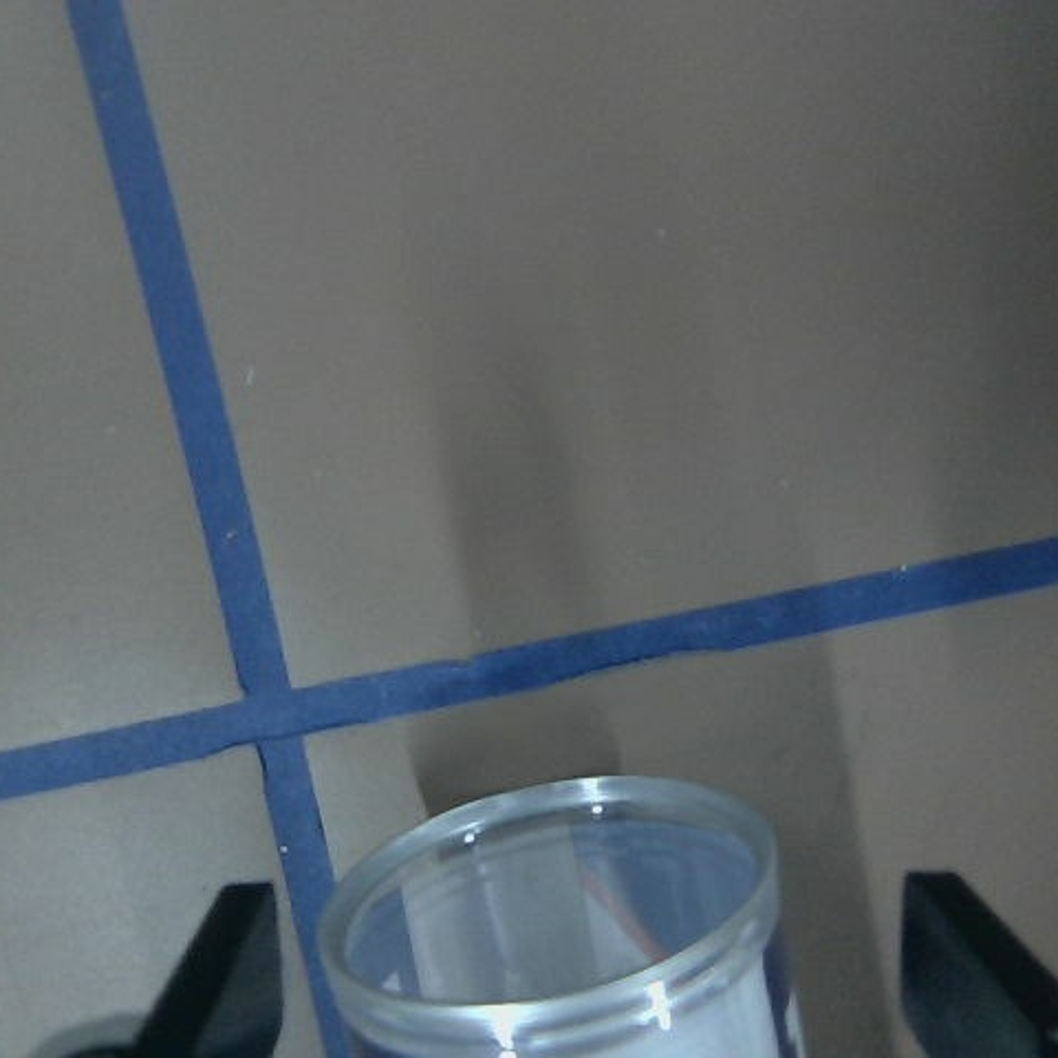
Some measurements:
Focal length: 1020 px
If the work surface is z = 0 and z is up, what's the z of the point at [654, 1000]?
5.3 cm
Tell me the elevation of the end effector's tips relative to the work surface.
4.9 cm
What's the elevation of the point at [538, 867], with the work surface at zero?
0.0 cm
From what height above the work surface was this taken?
20.1 cm
